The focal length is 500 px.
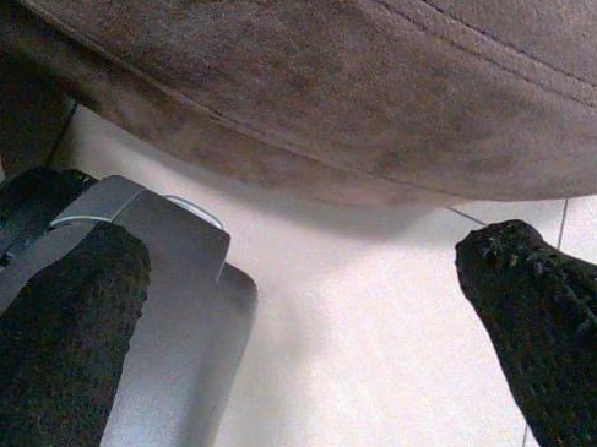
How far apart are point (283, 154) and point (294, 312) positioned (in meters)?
0.244

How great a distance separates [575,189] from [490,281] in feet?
0.728

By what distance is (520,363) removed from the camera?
0.085 m

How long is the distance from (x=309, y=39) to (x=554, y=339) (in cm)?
14.7

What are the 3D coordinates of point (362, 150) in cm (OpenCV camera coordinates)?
(3.3, -3.9, 26.2)

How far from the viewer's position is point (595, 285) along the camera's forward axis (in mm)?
73

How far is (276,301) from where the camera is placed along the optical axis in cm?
52.4

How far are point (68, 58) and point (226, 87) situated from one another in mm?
117

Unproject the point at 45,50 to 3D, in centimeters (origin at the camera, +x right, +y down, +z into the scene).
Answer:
(-14.7, -10.1, 27.7)

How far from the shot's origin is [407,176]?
29.0cm

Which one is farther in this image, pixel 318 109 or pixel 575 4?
pixel 318 109

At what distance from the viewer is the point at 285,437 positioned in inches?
19.75

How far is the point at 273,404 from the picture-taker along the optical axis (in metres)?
0.502

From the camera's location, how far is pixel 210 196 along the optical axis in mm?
508

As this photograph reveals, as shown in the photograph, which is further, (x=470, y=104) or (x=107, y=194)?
(x=470, y=104)

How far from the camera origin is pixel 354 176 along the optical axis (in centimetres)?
33.6

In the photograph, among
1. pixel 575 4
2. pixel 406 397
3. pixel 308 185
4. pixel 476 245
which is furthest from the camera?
pixel 406 397

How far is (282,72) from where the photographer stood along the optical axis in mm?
210

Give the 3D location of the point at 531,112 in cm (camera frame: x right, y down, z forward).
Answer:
(9.5, -4.6, 20.7)

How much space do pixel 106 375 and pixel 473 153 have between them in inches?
8.42

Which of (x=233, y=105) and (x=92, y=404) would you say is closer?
(x=92, y=404)

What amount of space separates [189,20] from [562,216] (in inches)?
26.05

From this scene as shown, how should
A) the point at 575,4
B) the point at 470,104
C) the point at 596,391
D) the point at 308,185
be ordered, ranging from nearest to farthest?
1. the point at 596,391
2. the point at 575,4
3. the point at 470,104
4. the point at 308,185
